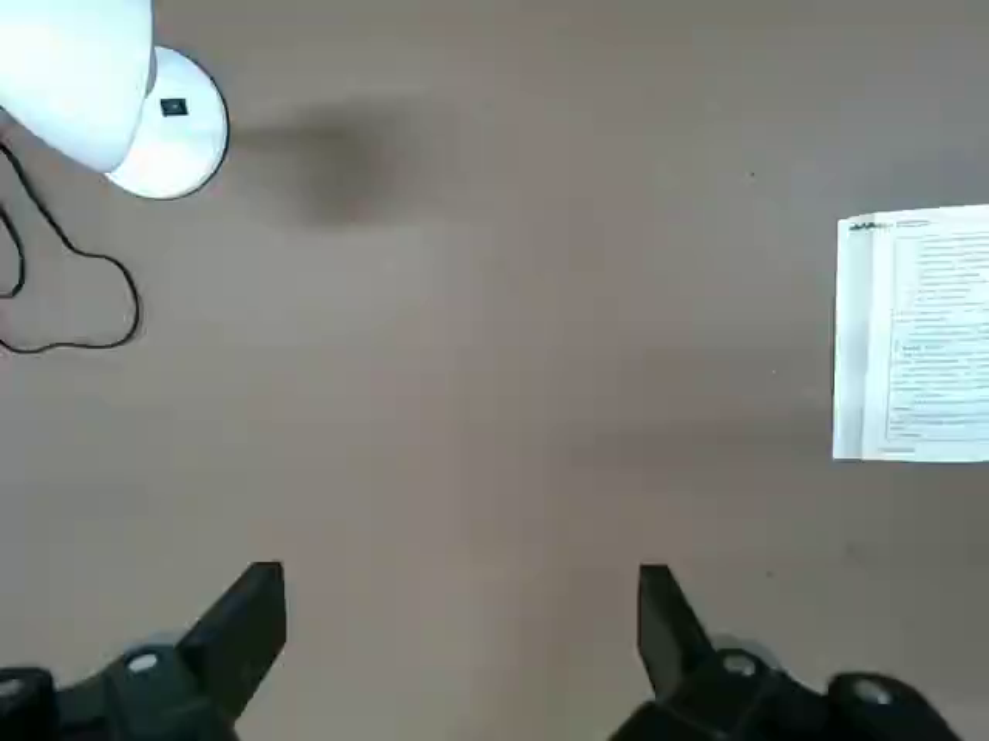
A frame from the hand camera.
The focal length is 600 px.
forward reach from the fingertips to the white lamp ... 18 cm
sideways and up-down gripper shift to the white lamp ... left 19 cm / up 17 cm
